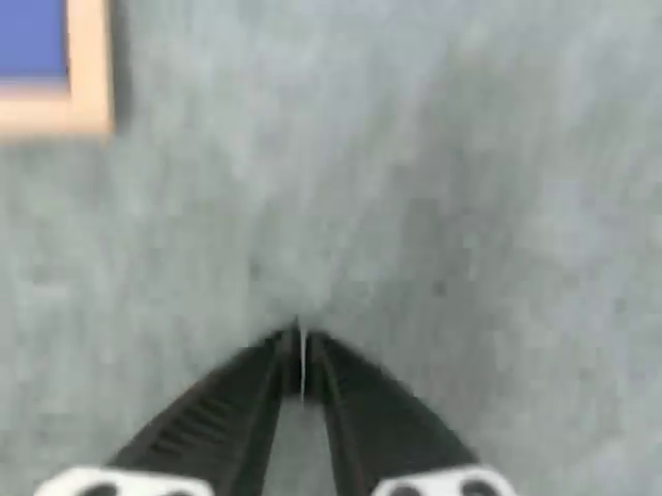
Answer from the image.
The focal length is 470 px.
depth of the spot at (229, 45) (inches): 5
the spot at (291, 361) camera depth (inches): 5
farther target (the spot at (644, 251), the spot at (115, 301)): spot at (644, 251)
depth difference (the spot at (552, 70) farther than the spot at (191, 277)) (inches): 1
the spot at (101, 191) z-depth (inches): 5
